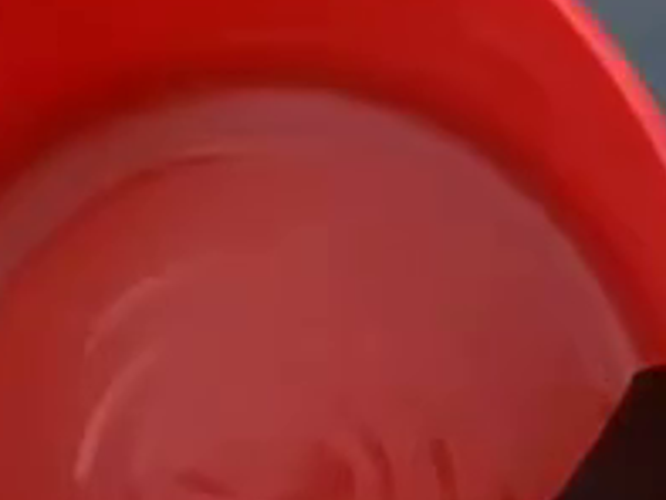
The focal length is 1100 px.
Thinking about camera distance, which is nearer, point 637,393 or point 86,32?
point 637,393

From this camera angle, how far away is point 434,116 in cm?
12.7

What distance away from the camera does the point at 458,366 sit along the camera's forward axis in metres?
0.127

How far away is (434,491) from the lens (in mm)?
126

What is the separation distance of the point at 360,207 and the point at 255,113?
0.017 m

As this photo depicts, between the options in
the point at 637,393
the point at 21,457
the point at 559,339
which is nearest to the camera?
the point at 637,393

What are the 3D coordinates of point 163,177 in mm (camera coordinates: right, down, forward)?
(-19, -9, 142)

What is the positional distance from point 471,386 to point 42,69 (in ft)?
0.200

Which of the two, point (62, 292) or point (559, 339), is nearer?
point (559, 339)

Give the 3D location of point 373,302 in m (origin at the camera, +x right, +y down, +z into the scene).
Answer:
(0.005, 0.006, 0.131)

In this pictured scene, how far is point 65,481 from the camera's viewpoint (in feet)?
0.467

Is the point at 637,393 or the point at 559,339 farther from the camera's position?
the point at 559,339

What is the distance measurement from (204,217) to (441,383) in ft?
0.117

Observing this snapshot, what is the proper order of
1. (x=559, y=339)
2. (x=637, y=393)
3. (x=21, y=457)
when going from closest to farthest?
(x=637, y=393) < (x=559, y=339) < (x=21, y=457)

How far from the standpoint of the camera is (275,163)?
0.137 meters

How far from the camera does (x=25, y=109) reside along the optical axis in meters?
0.140

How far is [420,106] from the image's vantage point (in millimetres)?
127

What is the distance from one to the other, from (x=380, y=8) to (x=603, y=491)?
0.058 metres

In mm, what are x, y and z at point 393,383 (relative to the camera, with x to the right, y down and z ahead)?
(7, 16, 130)

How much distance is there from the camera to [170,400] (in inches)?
5.46

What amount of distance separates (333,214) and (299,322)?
0.044ft

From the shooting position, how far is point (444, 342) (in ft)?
0.420
